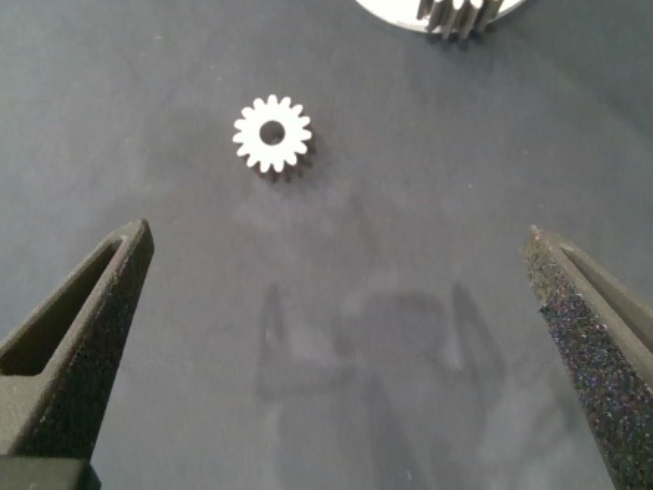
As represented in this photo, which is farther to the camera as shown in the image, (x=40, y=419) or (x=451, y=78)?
(x=451, y=78)

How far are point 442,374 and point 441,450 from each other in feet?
0.135

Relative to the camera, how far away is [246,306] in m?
0.274

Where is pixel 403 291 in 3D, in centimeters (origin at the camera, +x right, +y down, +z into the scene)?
(4.2, 2.6, 27.0)

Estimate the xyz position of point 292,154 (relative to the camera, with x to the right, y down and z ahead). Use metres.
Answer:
(-0.019, -0.050, 0.263)

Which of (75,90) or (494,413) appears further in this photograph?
(75,90)

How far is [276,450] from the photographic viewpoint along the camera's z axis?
0.868 ft

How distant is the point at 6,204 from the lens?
289mm

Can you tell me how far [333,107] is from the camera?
0.930ft

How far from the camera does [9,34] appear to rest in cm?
30.2

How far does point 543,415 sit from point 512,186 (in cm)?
12.5

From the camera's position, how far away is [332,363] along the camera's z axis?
0.268 metres

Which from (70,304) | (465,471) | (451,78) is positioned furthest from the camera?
(451,78)

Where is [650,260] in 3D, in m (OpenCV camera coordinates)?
(0.174, 0.008, 0.266)

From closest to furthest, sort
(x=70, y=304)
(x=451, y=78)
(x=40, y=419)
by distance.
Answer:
(x=40, y=419), (x=70, y=304), (x=451, y=78)

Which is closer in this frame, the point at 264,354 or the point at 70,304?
the point at 70,304

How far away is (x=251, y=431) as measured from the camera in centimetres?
26.6

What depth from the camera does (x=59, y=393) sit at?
0.072 meters

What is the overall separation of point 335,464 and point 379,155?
175mm

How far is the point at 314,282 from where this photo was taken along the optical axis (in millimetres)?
273

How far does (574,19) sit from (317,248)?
0.644 feet

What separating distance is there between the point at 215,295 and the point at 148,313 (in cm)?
4.3

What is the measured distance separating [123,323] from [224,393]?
18.2 cm
